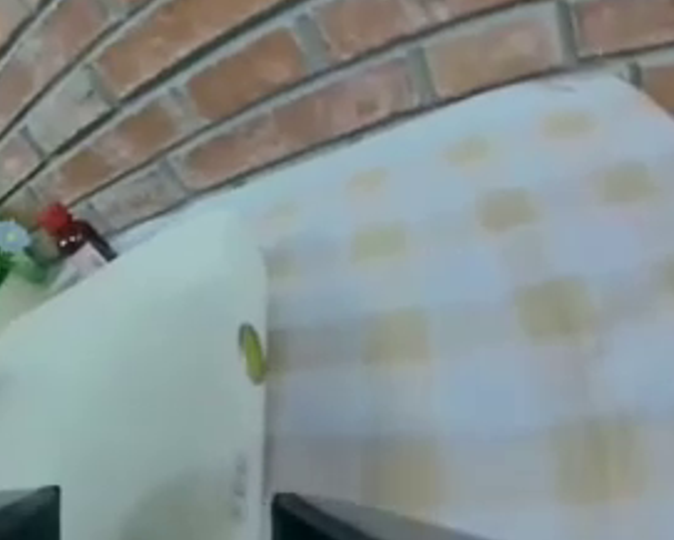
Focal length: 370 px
Operator: I'd like to know the distance between point 225,172 and point 242,309. [m]
Robot: 0.216m or so.
Operator: What distance is point 225,172 from the camera at, in m?
Robot: Somewhere near 0.358m.
Operator: Camera-to-folder at 130,389 range, in m?
Robot: I'd say 0.153m.
Operator: How much distance separates the camera from point 93,80, in m?
Robot: Estimated at 0.276m.
Operator: Point 242,309 — depth, in m?
Robot: The camera is 0.185m from point 242,309.
Operator: What's the length of the vector from point 269,240 to the folder at 130,389, in m?
Robot: About 0.164m, straight-line.
Operator: Tell me how much more distant point 324,78 is than point 170,332. [m]
Robot: 0.130m farther.
